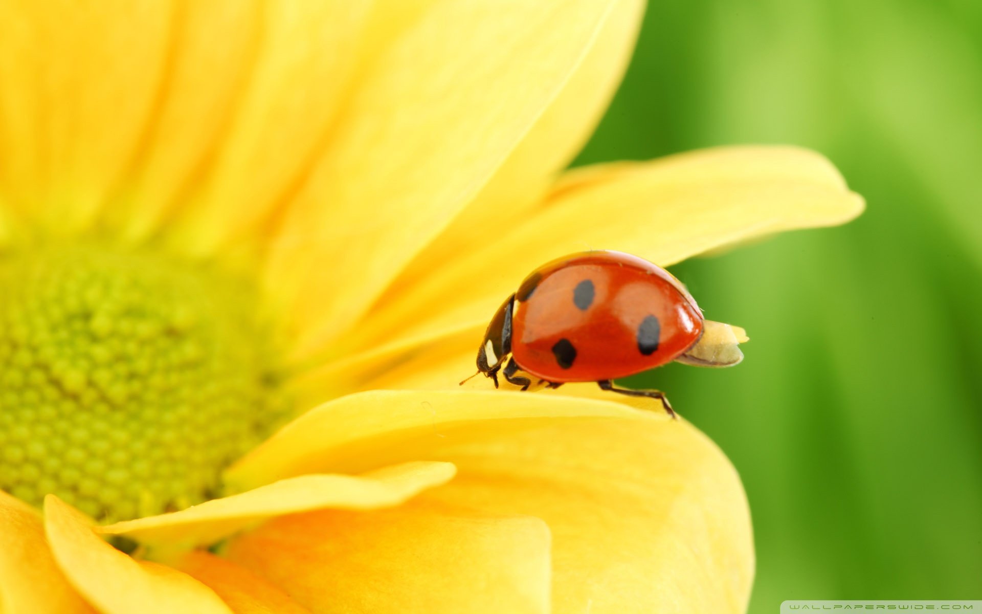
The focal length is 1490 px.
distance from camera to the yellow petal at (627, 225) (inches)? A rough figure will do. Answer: 2 in
